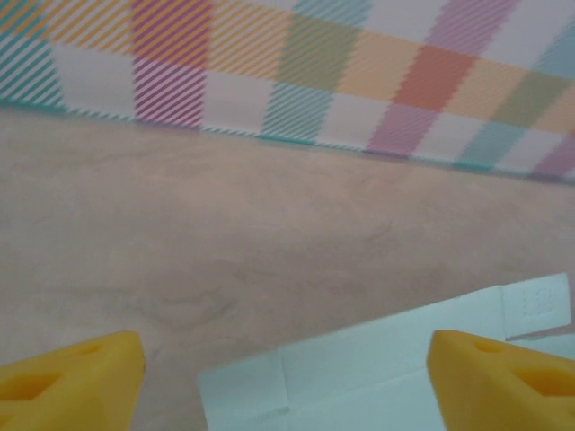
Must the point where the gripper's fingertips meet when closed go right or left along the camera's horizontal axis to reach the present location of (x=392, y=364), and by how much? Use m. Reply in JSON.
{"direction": "right", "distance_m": 0.064}

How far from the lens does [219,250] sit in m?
0.375

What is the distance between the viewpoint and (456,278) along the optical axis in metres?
0.438

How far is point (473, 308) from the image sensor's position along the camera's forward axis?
0.214m

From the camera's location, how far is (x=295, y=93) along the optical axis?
48.0cm

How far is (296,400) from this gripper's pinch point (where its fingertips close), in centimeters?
12.2

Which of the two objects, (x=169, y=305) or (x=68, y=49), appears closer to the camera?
(x=169, y=305)

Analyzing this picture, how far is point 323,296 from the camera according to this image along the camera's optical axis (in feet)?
1.225

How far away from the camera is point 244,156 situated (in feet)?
1.554

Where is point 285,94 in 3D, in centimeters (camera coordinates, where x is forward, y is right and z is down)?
(47.9, 0.4, -16.6)

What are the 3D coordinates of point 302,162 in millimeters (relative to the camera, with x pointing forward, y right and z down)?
(496, 28, -75)

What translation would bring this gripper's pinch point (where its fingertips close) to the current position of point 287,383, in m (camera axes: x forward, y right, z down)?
(0.099, 0.002, 0.056)

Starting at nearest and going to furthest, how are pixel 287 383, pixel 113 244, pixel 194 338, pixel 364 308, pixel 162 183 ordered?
pixel 287 383 < pixel 194 338 < pixel 113 244 < pixel 364 308 < pixel 162 183

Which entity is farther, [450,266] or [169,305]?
[450,266]

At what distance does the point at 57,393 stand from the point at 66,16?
0.438 meters

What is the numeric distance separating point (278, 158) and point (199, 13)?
0.198 meters

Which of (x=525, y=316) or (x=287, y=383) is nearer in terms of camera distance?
(x=287, y=383)

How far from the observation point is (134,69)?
426 mm

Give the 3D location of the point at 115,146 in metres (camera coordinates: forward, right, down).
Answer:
(0.426, -0.203, -0.085)

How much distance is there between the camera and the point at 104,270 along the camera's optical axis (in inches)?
12.94

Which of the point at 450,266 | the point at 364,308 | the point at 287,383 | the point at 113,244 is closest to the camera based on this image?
the point at 287,383

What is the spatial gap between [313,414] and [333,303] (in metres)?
0.178

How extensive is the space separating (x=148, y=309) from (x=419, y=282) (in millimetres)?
301

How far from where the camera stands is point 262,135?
1.728 feet

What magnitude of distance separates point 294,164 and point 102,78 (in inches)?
10.38

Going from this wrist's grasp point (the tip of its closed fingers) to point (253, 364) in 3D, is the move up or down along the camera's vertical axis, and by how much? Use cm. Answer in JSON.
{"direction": "down", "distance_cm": 4.3}

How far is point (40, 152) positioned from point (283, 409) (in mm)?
382
